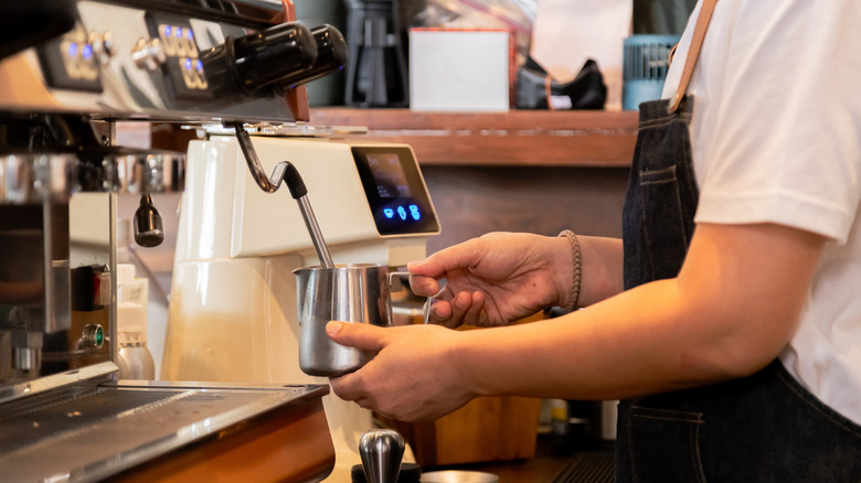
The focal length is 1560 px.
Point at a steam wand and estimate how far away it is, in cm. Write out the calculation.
Position in the image: (291, 185)
Endpoints: (233, 122), (333, 266)
Apparent size = √((333 - 233)² + (266 - 122)²) = 175 px
Physical size ≈ 15.8 cm
Distance from the camera = focal length · physical size / apparent size = 1560 · 15.8 / 175 = 140.8 cm
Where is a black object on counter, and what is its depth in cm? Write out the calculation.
Position in the image: (560, 92)
Endpoints: (517, 88), (606, 89)
Apparent size = √((606 - 517)² + (89 - 88)²) = 89 px
Physical size ≈ 13.2 cm
Distance from the camera = focal length · physical size / apparent size = 1560 · 13.2 / 89 = 231.4 cm
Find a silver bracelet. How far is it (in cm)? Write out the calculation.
Position in the image: (576, 269)
Endpoints: (573, 232), (574, 309)
Apparent size = √((574 - 573)² + (309 - 232)²) = 77 px
Physical size ≈ 8.0 cm
Distance from the camera = focal length · physical size / apparent size = 1560 · 8.0 / 77 = 162.1 cm
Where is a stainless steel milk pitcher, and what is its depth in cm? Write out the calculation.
Position in the image: (338, 306)
Endpoints: (311, 375), (360, 264)
Apparent size = √((360 - 311)² + (375 - 264)²) = 121 px
Physical size ≈ 11.0 cm
Distance from the camera = focal length · physical size / apparent size = 1560 · 11.0 / 121 = 141.8 cm
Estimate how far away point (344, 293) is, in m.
1.410
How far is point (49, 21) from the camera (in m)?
1.212
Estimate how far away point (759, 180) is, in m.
1.257
